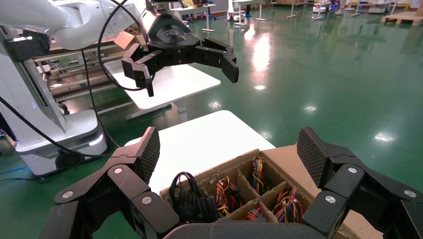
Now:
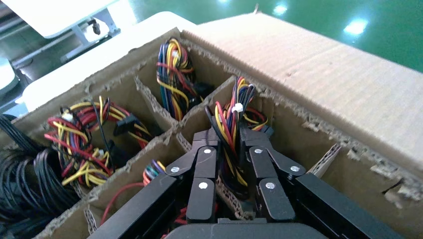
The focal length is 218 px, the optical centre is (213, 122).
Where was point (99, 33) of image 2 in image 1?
hidden
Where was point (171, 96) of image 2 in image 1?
[257, 183]
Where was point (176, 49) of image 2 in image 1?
[261, 162]
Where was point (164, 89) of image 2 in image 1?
[255, 179]
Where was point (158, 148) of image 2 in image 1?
[252, 204]
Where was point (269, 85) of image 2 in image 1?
[300, 188]
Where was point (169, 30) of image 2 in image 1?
[255, 150]
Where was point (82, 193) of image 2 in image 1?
[221, 215]
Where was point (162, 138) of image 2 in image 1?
[253, 201]
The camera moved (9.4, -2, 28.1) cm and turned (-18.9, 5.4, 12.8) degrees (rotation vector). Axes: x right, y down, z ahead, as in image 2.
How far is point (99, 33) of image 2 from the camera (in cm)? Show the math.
Same point in image 1: hidden, so can't triangulate
Depth by eye: about 199.0 cm
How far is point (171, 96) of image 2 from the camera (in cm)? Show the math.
Same point in image 1: (257, 183)
Lens distortion: small
Corrected for the turn = (257, 183) rotated by (18.9, -5.4, -12.8) degrees = (239, 101)
Disparity in x = 239 - 171 = 68 px
Pixels from centre = 239 - 213 = 26 px
Depth = (focal length * move right - pixels from centre * move ahead) / disparity = (218 * 9.4 - 26 * 28.1) / 68 = (2049.2 - 730.6) / 68 = 1318.6 / 68 = 19.4 cm
